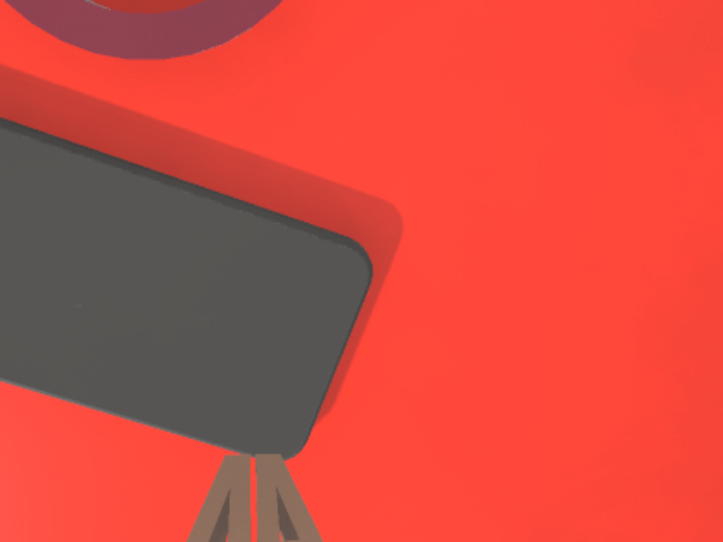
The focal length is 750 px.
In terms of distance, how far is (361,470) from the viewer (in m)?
0.261

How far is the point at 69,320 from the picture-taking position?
220 millimetres

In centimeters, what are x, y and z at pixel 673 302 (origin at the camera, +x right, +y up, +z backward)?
(10.1, -1.0, -26.1)

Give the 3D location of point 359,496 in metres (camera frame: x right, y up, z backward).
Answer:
(-0.001, -0.076, -0.263)

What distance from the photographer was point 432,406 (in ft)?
0.846

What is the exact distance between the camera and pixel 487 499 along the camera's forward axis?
272 mm

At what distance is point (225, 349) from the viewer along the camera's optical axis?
23.1 cm

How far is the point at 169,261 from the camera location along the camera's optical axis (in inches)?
8.66

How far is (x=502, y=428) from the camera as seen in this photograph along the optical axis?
0.265 m

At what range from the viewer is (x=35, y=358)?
222mm

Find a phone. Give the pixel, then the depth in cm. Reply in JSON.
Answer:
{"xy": [80, 273], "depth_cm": 21.6}
